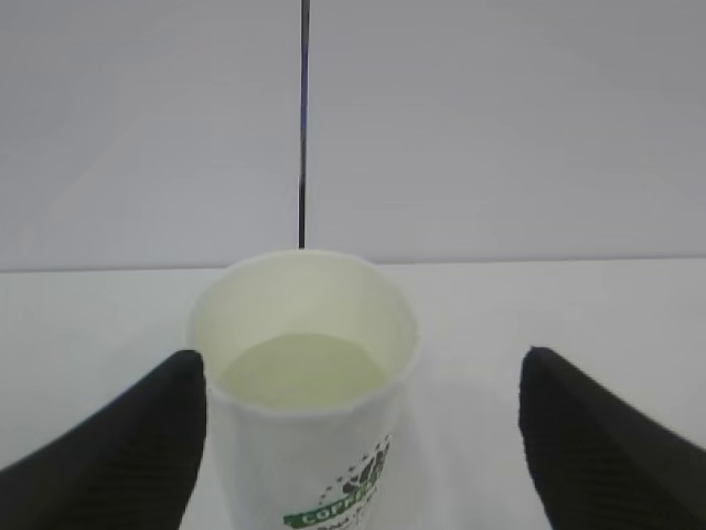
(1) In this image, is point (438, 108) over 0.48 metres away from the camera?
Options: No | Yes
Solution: No
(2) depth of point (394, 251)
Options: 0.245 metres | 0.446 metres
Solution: 0.446 metres
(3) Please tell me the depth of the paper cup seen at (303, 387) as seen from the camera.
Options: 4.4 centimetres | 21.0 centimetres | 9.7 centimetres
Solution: 21.0 centimetres
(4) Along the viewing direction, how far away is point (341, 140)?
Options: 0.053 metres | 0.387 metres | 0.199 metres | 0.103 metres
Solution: 0.387 metres
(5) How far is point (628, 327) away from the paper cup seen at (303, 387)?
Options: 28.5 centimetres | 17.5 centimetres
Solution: 28.5 centimetres
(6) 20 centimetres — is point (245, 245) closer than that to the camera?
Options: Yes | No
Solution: No
